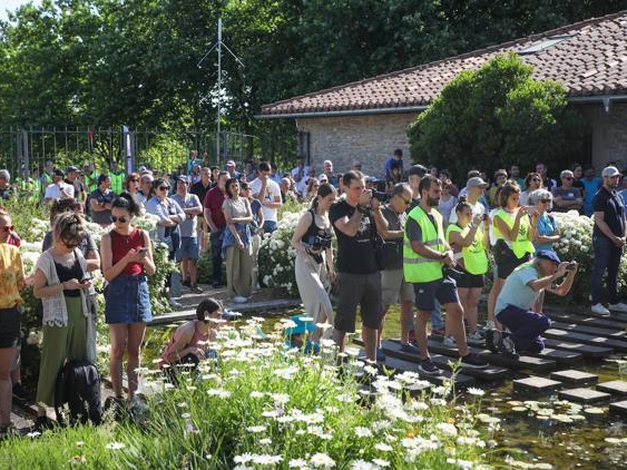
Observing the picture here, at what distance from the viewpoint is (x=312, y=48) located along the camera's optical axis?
33.8 meters

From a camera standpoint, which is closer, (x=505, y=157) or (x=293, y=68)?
(x=505, y=157)

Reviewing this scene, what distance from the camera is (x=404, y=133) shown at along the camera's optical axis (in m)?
24.5

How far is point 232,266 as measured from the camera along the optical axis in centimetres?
1352

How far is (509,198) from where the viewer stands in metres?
10.7

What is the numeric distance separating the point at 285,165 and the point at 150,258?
23.1 meters

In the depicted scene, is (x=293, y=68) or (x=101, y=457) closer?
(x=101, y=457)

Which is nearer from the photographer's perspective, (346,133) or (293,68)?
(346,133)

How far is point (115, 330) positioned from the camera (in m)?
7.89

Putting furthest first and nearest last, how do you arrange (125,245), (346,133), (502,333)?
(346,133), (502,333), (125,245)

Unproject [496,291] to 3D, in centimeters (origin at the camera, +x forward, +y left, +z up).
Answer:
(1097, -217, -67)

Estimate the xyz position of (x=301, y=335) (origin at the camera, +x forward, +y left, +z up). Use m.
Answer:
(9.20, 0.12, -1.01)

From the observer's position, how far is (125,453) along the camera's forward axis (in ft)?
17.0

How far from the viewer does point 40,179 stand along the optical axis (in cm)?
2305

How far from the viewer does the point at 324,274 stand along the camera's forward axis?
31.4 feet

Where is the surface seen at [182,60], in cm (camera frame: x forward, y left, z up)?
(3735, 533, 707)

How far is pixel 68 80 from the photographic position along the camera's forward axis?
42.5 m

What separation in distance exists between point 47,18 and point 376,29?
65.1 feet

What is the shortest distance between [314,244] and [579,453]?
3.34 m

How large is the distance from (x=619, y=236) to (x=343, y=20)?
20812 millimetres

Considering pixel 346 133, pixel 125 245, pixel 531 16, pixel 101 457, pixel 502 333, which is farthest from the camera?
pixel 531 16

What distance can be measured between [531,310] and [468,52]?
19.3 meters

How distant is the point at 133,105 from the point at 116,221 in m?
33.1
